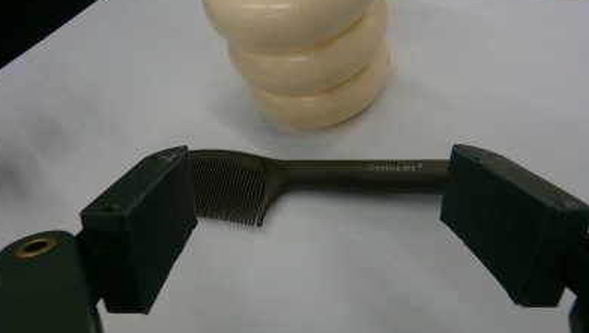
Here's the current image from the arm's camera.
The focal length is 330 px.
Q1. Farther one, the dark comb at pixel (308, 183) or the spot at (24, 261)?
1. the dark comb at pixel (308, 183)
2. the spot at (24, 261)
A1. 1. the dark comb at pixel (308, 183)

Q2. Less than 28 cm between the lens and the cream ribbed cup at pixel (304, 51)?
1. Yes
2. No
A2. 1. Yes

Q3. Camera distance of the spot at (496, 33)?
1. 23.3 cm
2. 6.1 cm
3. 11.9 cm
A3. 1. 23.3 cm

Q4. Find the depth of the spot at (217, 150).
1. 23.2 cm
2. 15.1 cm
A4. 1. 23.2 cm

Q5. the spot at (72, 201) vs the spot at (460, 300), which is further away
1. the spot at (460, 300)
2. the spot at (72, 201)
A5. 2. the spot at (72, 201)

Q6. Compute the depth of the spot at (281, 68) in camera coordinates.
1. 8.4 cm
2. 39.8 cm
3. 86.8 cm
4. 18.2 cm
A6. 4. 18.2 cm

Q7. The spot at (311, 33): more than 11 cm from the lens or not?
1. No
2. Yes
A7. 2. Yes

